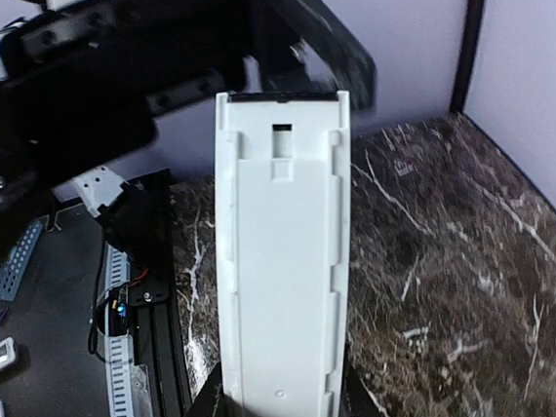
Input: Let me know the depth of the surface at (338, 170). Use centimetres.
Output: Roughly 7.2 cm
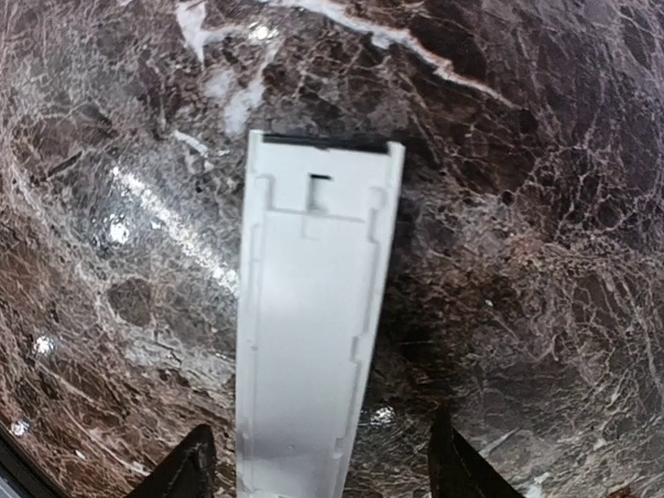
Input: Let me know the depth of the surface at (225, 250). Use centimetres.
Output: Roughly 9.7 cm
